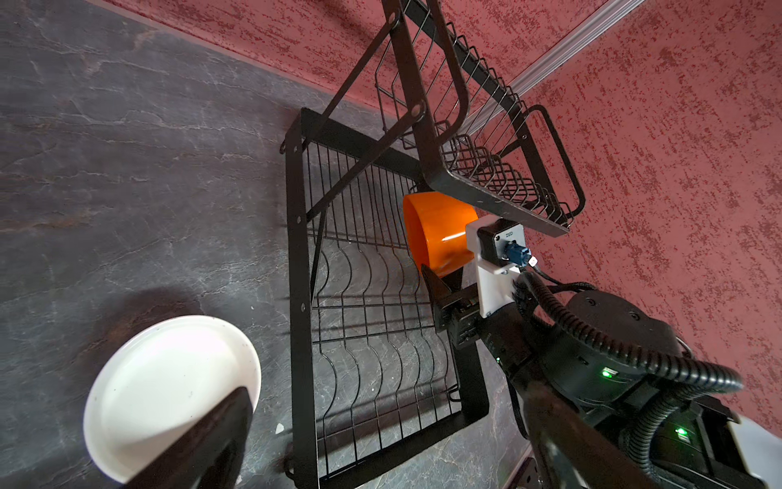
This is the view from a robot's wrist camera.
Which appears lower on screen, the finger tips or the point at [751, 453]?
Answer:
The point at [751, 453]
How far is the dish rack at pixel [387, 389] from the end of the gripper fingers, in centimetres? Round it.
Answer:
33 cm
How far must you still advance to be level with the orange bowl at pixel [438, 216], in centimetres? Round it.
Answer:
25 cm
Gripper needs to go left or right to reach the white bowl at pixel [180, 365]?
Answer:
Left
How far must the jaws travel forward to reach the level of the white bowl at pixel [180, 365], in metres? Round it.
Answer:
0.12 m
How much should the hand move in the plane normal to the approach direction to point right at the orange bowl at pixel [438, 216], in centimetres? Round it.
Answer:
7 cm right, 4 cm down
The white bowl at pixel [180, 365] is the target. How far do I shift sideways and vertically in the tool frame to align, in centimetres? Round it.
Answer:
19 cm left, 12 cm down
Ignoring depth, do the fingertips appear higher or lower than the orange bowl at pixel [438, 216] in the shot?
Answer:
Lower
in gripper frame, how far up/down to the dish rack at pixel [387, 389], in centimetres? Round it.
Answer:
26 cm down
